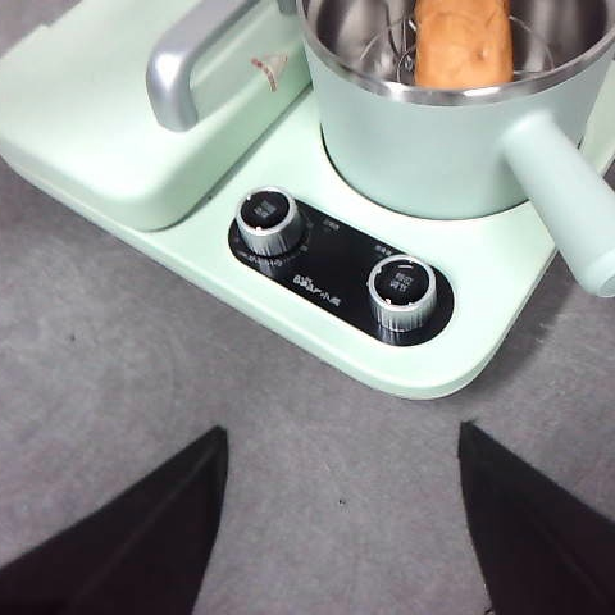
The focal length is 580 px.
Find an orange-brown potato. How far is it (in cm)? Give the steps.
Position in the image: (464, 42)
Edges: (417, 44), (513, 44)
Apparent size = 513 - 417 = 96 px
Actual size ≈ 4.7 cm
Distance = focal length * actual size / apparent size = 580 * 4.7 / 96 = 28.4 cm
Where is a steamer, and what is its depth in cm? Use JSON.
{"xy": [432, 130], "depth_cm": 26.2}
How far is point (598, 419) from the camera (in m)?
0.312
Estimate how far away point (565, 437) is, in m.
0.309
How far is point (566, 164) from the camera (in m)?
0.246
